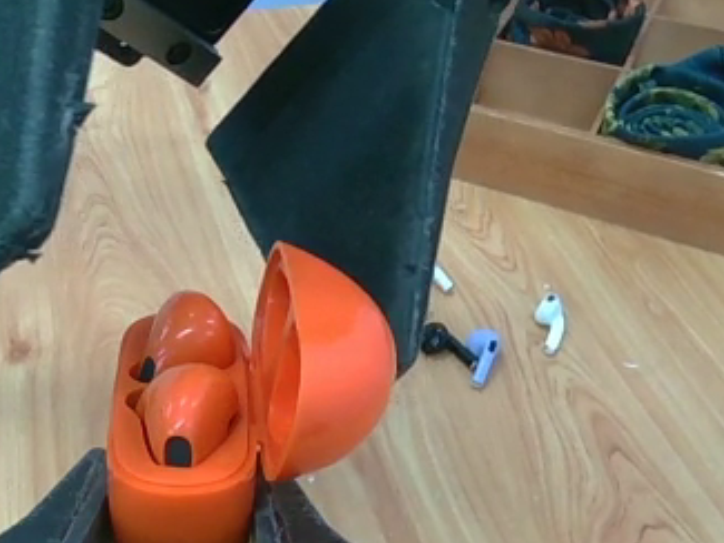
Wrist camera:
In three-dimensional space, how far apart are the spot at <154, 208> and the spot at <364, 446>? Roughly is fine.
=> About 8 inches, straight-line.
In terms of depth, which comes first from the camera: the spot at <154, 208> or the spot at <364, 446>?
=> It's the spot at <364, 446>.
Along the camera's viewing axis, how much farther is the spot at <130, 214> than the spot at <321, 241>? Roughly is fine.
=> The spot at <130, 214> is farther by 13 inches.
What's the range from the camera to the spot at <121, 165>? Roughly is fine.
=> Close to 21 inches.
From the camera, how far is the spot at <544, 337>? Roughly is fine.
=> About 18 inches.
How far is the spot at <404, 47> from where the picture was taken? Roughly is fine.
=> 6 inches.
